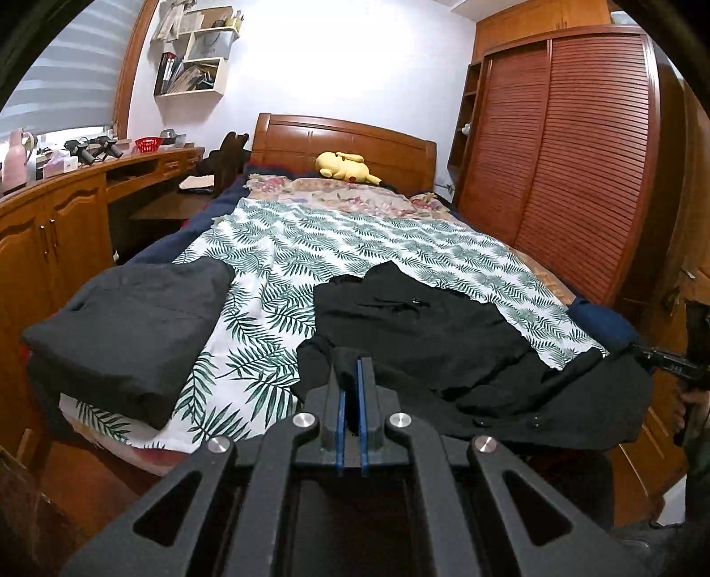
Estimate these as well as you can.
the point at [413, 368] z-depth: 38.2 cm
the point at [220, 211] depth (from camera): 98.3 cm
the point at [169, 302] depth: 36.2 cm
